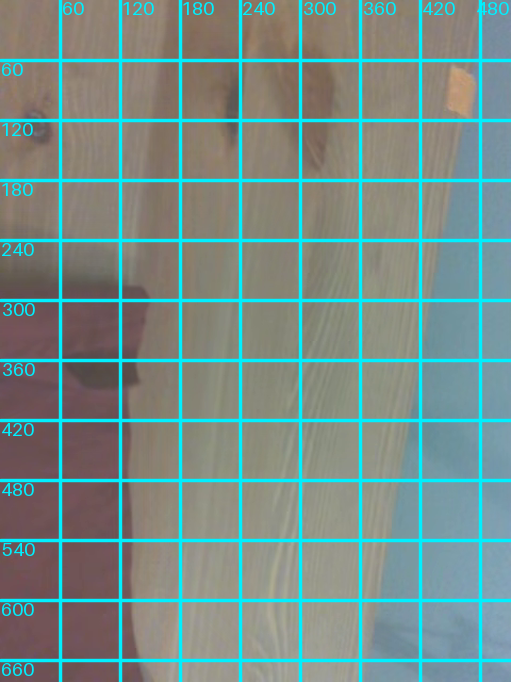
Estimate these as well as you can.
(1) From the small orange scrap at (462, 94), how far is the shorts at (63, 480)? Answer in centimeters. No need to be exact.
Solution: 27 cm.
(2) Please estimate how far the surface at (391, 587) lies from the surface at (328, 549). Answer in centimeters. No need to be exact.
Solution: 38 cm.
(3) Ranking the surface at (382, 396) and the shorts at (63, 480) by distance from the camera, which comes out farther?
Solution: The surface at (382, 396).
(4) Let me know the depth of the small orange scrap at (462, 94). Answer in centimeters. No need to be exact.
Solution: 34 cm.
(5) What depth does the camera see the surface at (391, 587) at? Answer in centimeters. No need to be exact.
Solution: 68 cm.
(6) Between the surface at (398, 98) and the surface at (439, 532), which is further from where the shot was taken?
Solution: The surface at (439, 532).
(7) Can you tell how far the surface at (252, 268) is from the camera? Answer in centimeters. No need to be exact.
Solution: 28 cm.
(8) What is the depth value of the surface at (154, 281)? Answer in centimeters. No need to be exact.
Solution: 26 cm.
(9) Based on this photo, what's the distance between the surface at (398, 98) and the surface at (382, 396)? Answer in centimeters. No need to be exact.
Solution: 15 cm.
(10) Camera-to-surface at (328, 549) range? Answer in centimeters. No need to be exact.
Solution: 34 cm.
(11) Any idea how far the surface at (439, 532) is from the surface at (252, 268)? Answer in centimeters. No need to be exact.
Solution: 44 cm.
